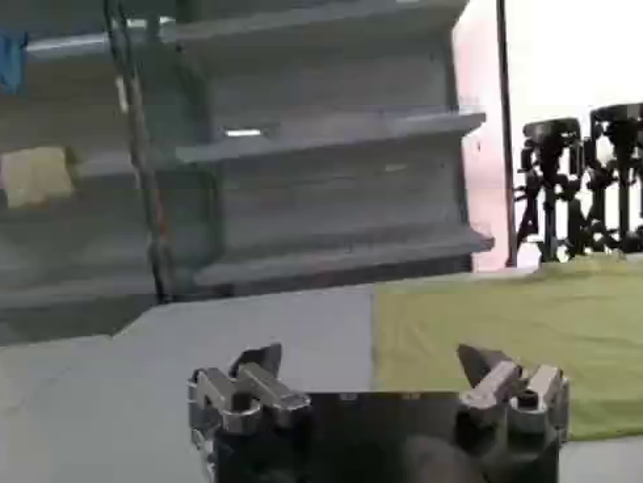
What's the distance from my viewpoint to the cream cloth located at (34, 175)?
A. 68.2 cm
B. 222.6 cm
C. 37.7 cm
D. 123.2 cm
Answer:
D
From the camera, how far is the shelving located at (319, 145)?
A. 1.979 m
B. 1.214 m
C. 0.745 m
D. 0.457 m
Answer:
B
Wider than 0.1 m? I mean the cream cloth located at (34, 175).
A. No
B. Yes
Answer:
B
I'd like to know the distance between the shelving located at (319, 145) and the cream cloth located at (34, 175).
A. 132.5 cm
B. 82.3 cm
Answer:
B
